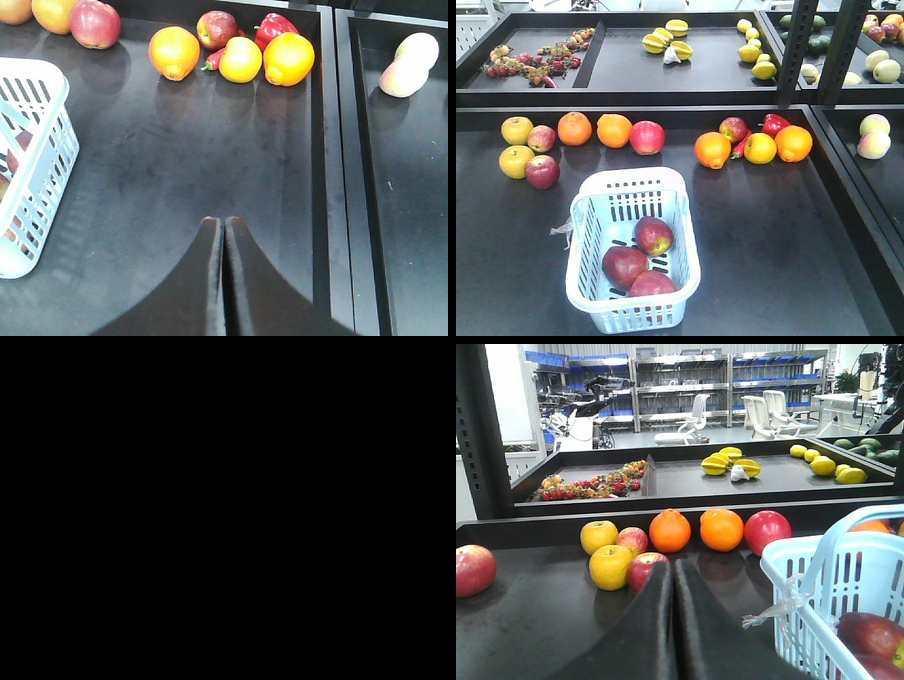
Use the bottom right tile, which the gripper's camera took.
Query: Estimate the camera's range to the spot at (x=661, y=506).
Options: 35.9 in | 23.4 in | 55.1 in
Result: 35.9 in
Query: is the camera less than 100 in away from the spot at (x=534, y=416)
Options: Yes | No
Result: Yes
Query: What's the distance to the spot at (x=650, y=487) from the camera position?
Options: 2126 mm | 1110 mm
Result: 1110 mm
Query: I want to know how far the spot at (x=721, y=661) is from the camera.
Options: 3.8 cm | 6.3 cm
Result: 6.3 cm
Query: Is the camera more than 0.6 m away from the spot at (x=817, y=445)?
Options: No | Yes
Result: Yes
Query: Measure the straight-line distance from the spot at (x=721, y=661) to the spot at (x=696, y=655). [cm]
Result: 0.5 cm.
